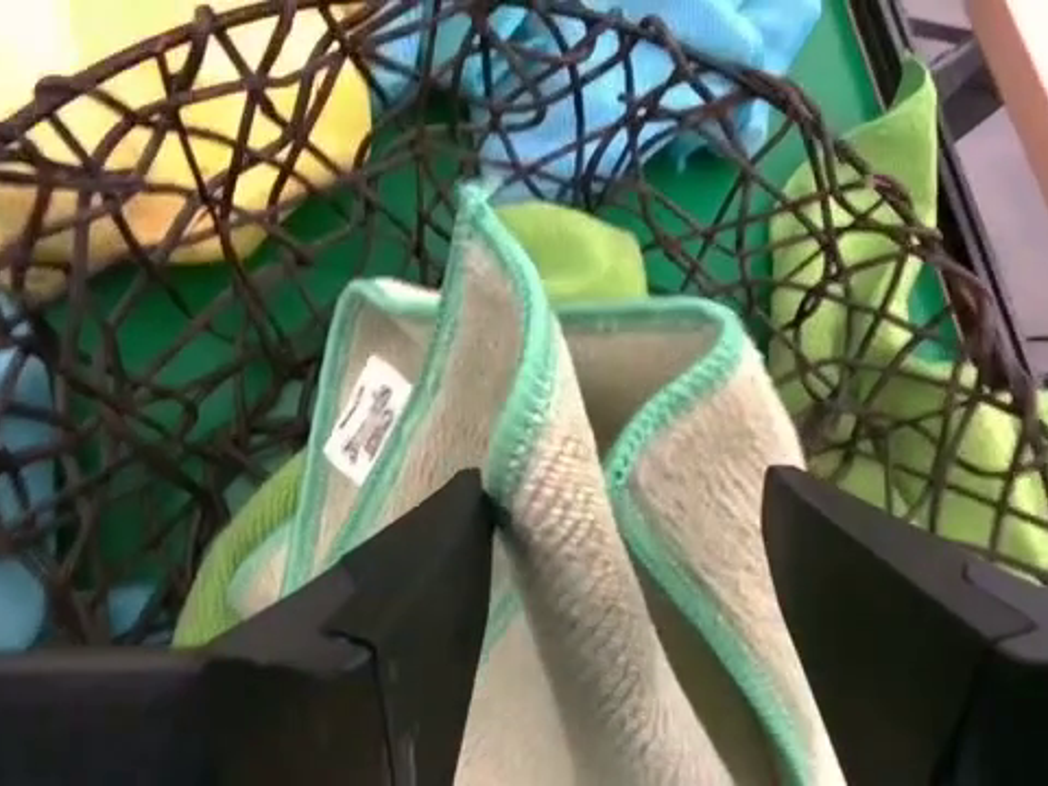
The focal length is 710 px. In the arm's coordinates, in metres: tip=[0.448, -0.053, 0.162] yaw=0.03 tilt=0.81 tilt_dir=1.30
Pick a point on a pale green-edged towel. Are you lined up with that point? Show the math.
Pale green-edged towel: at (581, 472)
Spot straight below the gripper: (624, 513)
Error right in the picture ≈ -0.009 m
Error up in the picture ≈ 0.003 m
Picture right, in the arm's axes = (cos(yaw), sin(yaw)) = (cos(0.03), sin(0.03)) = (1.000, 0.030)
Picture up, in the arm's axes = (-sin(yaw), cos(yaw)) = (-0.030, 1.000)
Move = error right · picture right + error up · picture up = -0.009 · (1.000, 0.030) + 0.003 · (-0.030, 1.000) = (-0.009, 0.003) m
Goal = tip + move = (0.448, -0.053) + (-0.009, 0.003) = (0.439, -0.050) m
Length of the move = √((-0.009)² + 0.003²) = 0.009 m
Lined up (within 0.02 m)? 0.009 < 0.02, so yes
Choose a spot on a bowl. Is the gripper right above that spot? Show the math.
Bowl: at (121, 177)
Spot straight below the gripper: (624, 513)
Error right in the picture ≈ -0.106 m
Error up in the picture ≈ 0.094 m
Picture right, in the arm's axes = (cos(yaw), sin(yaw)) = (cos(0.03), sin(0.03)) = (1.000, 0.030)
Picture up, in the arm's axes = (-sin(yaw), cos(yaw)) = (-0.030, 1.000)
Move = error right · picture right + error up · picture up = -0.106 · (1.000, 0.030) + 0.094 · (-0.030, 1.000) = (-0.109, 0.091) m
Goal = tip + move = (0.448, -0.053) + (-0.109, 0.091) = (0.339, 0.038) m
Length of the move = √((-0.109)² + 0.091²) = 0.142 m
Lined up (within 0.02 m)? 0.142 ≥ 0.02, so no
